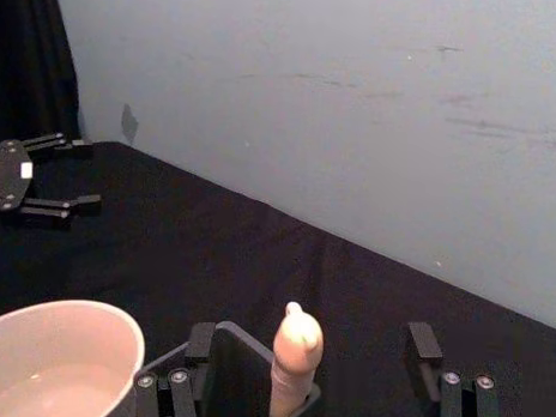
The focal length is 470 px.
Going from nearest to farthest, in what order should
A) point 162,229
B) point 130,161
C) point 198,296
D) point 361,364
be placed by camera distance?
point 361,364, point 198,296, point 162,229, point 130,161

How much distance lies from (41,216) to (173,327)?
143 mm

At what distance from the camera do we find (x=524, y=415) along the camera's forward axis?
0.33m

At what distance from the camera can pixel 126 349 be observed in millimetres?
311

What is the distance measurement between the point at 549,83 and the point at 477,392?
291mm

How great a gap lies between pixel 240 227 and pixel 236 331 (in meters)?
0.36

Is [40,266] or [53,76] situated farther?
[53,76]

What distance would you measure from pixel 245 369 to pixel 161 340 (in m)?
0.20

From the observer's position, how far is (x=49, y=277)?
0.50m

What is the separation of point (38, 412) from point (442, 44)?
408 mm

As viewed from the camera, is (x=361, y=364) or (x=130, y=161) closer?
(x=361, y=364)

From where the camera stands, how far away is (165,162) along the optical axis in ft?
2.60

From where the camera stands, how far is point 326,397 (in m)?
0.35

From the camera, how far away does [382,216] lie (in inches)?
19.63

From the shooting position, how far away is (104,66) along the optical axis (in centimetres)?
85.3

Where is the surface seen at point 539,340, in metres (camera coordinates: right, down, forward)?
(0.212, 0.107, 0.379)

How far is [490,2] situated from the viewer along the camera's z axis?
1.146 feet

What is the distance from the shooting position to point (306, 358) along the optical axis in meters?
0.16

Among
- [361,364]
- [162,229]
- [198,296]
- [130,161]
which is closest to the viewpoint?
[361,364]

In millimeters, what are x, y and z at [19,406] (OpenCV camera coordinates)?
(-170, 131, 319)

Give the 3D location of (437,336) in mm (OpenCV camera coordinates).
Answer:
(134, 106, 394)

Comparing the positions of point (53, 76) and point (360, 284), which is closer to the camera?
point (360, 284)

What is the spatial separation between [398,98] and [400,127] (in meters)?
0.03
